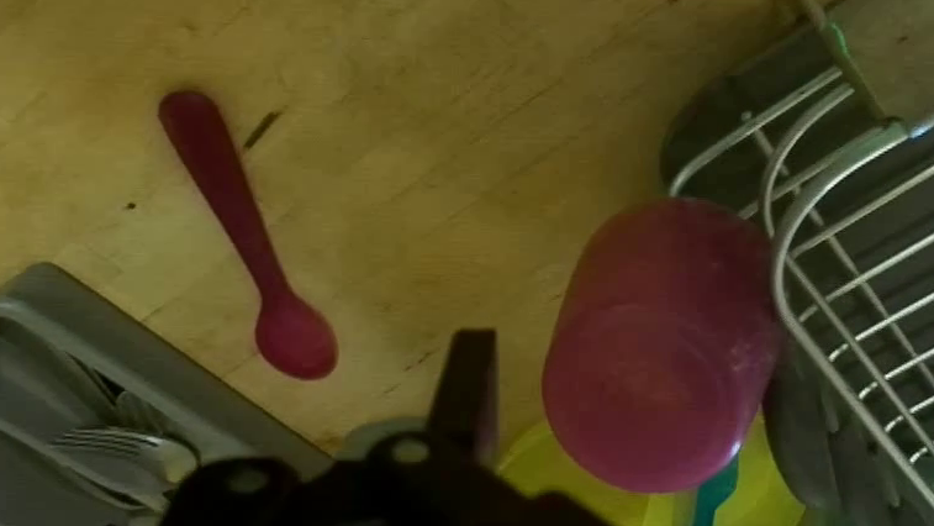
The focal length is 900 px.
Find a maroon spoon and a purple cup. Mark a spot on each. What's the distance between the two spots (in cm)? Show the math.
Maroon spoon: pixel (297, 347), depth ≈ 41.9 cm
Purple cup: pixel (665, 332), depth ≈ 24.3 cm
Difference in the image plane ≈ 15.2 cm
Depth difference = 41.9 - 24.3 = 17.6 cm
Total distance = √(difference in the image plane² + depth difference²) = √(15.2² + 17.6²) = 23.3 cm
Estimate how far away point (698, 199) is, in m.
0.31
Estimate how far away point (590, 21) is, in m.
0.34
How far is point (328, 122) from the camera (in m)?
0.35
